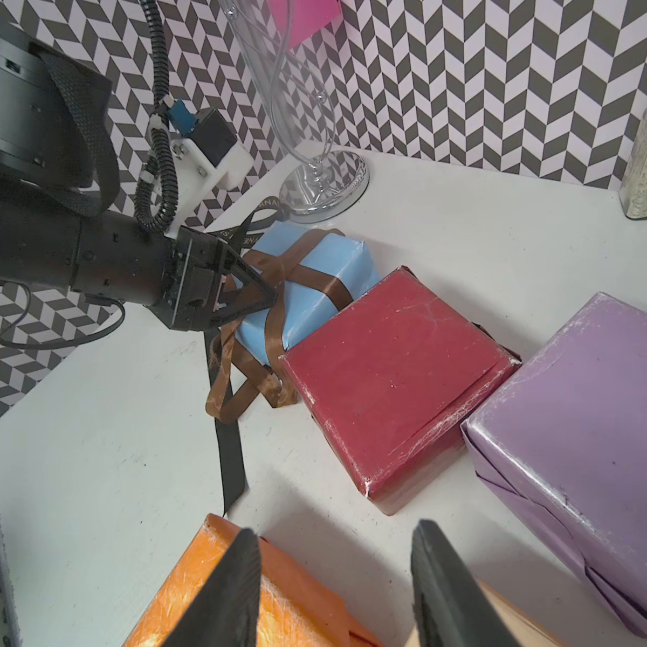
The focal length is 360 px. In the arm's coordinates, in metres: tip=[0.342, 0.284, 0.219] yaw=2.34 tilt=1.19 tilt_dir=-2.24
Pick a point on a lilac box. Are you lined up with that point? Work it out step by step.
Lilac box: pixel (637, 443)
Spot straight below the gripper: (407, 620)
Gap right in the picture: about 0.139 m
Gap up in the picture: about 0.063 m
Picture right, in the arm's axes = (cos(yaw), sin(yaw)) = (cos(2.34), sin(2.34)) = (-0.696, 0.718)
Picture up, in the arm's axes = (-sin(yaw), cos(yaw)) = (-0.718, -0.696)
Move = gap right * picture right + gap up * picture up = 0.139 * (-0.696, 0.718) + 0.063 * (-0.718, -0.696) = (-0.142, 0.056) m
Goal = tip + move = (0.342, 0.284) + (-0.142, 0.056) = (0.200, 0.340) m
Length of the move = sqrt((-0.142)^2 + 0.056^2) = 0.153 m
Lined up (within 0.02 m)? 0.153 >= 0.02, so no
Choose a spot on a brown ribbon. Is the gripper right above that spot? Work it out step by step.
Brown ribbon: pixel (281, 268)
Spot straight below the gripper: (407, 620)
Gap right in the picture: about -0.072 m
Gap up in the picture: about 0.268 m
Picture right, in the arm's axes = (cos(yaw), sin(yaw)) = (cos(2.34), sin(2.34)) = (-0.696, 0.718)
Picture up, in the arm's axes = (-sin(yaw), cos(yaw)) = (-0.718, -0.696)
Move = gap right * picture right + gap up * picture up = -0.072 * (-0.696, 0.718) + 0.268 * (-0.718, -0.696) = (-0.142, -0.238) m
Goal = tip + move = (0.342, 0.284) + (-0.142, -0.238) = (0.200, 0.046) m
Length of the move = sqrt((-0.142)^2 + (-0.238)^2) = 0.277 m
Lined up (within 0.02 m)? 0.277 >= 0.02, so no
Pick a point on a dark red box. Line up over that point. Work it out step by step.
Dark red box: pixel (396, 369)
Spot straight below the gripper: (407, 620)
Gap right in the picture: about 0.023 m (measured in the arm's xy plane; from this camera angle, the point appears left of the landing spot)
Gap up in the picture: about 0.133 m
Picture right, in the arm's axes = (cos(yaw), sin(yaw)) = (cos(2.34), sin(2.34)) = (-0.696, 0.718)
Picture up, in the arm's axes = (-sin(yaw), cos(yaw)) = (-0.718, -0.696)
Move = gap right * picture right + gap up * picture up = 0.023 * (-0.696, 0.718) + 0.133 * (-0.718, -0.696) = (-0.112, -0.076) m
Goal = tip + move = (0.342, 0.284) + (-0.112, -0.076) = (0.230, 0.208) m
Length of the move = sqrt((-0.112)^2 + (-0.076)^2) = 0.135 m
Lined up before the move (within 0.02 m)? 0.135 >= 0.02, so no
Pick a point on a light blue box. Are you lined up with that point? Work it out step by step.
Light blue box: pixel (338, 257)
Spot straight below the gripper: (407, 620)
Gap right in the picture: about -0.012 m
Gap up in the picture: about 0.259 m
Picture right, in the arm's axes = (cos(yaw), sin(yaw)) = (cos(2.34), sin(2.34)) = (-0.696, 0.718)
Picture up, in the arm's axes = (-sin(yaw), cos(yaw)) = (-0.718, -0.696)
Move = gap right * picture right + gap up * picture up = -0.012 * (-0.696, 0.718) + 0.259 * (-0.718, -0.696) = (-0.178, -0.189) m
Goal = tip + move = (0.342, 0.284) + (-0.178, -0.189) = (0.164, 0.095) m
Length of the move = sqrt((-0.178)^2 + (-0.189)^2) = 0.260 m
Lined up (within 0.02 m)? 0.260 >= 0.02, so no
